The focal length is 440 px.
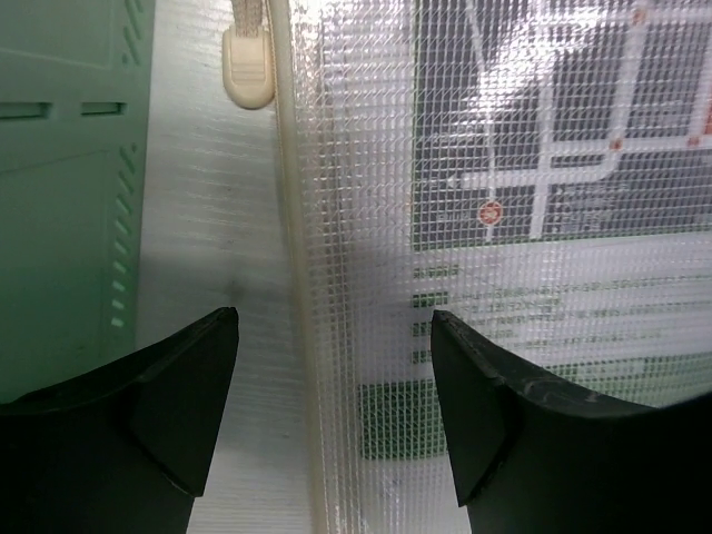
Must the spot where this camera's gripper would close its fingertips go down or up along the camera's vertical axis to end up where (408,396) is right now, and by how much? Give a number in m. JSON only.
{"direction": "down", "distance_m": 0.032}

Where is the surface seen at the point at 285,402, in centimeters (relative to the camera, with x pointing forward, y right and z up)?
(16.8, -2.4, -5.0)

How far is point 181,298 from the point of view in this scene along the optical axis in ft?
0.491

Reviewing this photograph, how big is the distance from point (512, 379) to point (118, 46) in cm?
11.9

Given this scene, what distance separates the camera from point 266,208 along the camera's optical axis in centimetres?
14.1

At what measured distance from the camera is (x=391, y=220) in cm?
14.5

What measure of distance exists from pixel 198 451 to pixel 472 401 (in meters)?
0.071

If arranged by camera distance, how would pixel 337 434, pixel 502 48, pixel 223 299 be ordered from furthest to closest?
pixel 337 434 → pixel 223 299 → pixel 502 48

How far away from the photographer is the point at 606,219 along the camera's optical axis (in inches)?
5.98

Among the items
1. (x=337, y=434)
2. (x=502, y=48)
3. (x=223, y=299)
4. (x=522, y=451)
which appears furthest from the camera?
(x=337, y=434)

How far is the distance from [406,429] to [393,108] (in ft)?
0.400

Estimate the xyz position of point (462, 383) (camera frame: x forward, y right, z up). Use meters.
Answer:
(0.107, 0.028, -0.028)

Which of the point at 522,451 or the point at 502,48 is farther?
the point at 502,48

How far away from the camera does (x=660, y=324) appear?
0.556 ft

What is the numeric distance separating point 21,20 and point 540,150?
5.34 inches

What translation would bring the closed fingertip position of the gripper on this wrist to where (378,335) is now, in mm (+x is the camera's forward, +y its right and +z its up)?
(10, 17, -7)

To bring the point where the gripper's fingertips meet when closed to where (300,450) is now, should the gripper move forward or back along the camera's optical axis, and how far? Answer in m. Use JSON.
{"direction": "forward", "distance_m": 0.027}

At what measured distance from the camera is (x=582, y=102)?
0.450ft

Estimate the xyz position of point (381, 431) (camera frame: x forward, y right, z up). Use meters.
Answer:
(0.175, 0.013, -0.064)

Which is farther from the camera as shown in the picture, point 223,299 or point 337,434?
point 337,434

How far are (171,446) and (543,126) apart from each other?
0.139 meters

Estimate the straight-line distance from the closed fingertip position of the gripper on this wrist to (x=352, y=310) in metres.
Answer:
0.010

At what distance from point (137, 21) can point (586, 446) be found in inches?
5.32

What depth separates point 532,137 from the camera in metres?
0.139

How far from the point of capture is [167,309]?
151mm

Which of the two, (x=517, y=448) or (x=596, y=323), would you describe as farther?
(x=596, y=323)

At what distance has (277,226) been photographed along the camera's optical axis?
143 mm
